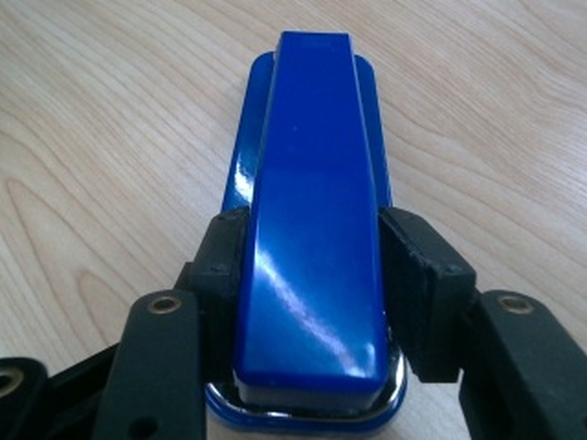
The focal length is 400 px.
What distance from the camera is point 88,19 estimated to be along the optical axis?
18.1 cm

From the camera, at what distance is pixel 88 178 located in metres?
0.143

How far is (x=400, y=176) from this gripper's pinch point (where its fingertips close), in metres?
0.051

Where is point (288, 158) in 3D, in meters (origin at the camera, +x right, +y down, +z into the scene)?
(-0.001, -0.013, 0.088)

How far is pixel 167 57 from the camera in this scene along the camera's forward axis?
0.560 ft

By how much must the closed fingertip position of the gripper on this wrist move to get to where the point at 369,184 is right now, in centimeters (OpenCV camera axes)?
(1.0, -1.4, -2.8)

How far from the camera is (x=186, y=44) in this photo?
0.571 ft

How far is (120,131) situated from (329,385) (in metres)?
0.131

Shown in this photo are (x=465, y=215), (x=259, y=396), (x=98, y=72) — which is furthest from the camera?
(x=98, y=72)

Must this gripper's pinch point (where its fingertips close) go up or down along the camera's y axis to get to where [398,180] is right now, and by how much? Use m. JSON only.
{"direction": "up", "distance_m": 0.021}

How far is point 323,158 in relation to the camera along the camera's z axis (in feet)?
0.288

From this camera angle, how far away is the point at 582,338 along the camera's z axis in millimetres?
121

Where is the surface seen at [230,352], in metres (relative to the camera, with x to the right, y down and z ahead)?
(-0.012, 0.025, 0.074)

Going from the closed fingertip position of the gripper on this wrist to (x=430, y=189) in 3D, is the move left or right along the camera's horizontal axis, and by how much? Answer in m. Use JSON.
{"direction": "right", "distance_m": 0.043}

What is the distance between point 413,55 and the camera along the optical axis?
17.3cm

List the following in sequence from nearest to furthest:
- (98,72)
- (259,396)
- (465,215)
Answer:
(259,396)
(465,215)
(98,72)

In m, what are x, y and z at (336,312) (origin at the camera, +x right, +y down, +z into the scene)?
(0.007, 0.016, 0.069)

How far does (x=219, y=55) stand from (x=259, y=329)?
5.51 inches

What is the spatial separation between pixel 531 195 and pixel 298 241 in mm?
108

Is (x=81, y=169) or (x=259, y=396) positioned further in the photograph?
(x=81, y=169)

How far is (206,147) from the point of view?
0.150 meters

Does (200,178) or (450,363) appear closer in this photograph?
(450,363)

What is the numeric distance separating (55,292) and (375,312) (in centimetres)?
10.6

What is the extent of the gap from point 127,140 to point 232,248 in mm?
95

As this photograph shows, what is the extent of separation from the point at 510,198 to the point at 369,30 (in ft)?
0.316

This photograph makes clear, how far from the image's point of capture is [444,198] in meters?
0.142

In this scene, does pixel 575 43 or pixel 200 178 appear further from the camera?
pixel 575 43
